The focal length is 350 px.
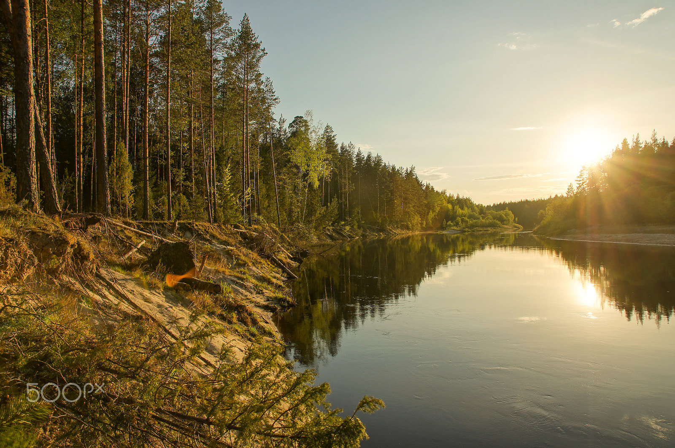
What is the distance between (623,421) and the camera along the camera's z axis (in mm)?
6516

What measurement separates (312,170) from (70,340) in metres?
43.2

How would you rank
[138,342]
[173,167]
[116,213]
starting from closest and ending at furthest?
1. [138,342]
2. [116,213]
3. [173,167]

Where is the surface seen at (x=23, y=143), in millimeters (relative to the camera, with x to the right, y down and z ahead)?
(-7268, -1874, 8156)

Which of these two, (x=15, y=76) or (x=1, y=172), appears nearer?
(x=15, y=76)

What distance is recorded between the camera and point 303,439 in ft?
10.5

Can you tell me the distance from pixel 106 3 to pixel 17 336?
22.3 meters

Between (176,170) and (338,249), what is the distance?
22552 mm

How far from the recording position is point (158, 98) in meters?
24.0

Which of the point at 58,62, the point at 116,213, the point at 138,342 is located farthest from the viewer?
the point at 58,62

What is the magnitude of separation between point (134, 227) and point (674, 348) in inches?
672

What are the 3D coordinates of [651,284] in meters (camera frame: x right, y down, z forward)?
(16.80, 3.25, 18.86)

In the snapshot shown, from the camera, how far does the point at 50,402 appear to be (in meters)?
2.83

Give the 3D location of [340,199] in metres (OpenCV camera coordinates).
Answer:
(0.65, -5.00, 72.06)

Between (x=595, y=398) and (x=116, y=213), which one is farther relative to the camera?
(x=116, y=213)

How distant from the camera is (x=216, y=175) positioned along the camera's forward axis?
105 feet

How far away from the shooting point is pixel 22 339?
3.17 meters

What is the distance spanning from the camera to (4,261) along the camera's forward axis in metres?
4.66

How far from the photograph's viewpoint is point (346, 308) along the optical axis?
15.1 m

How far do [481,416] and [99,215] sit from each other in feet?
32.2

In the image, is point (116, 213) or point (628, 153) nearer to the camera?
point (116, 213)

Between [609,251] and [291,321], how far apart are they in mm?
39096

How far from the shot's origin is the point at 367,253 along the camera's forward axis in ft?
127
